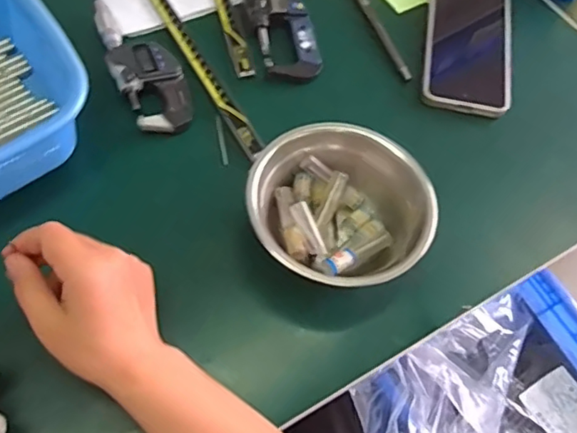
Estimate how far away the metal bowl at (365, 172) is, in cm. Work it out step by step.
Edge pixels: (246, 205), (438, 206)
True size ≈ 14.4 cm
Apparent size = √((438 - 246)² + (206 - 205)²) = 192 px
Focal length ≈ 560 px
Depth = focal length · true size / apparent size = 560 · 14.4 / 192 = 42.0 cm
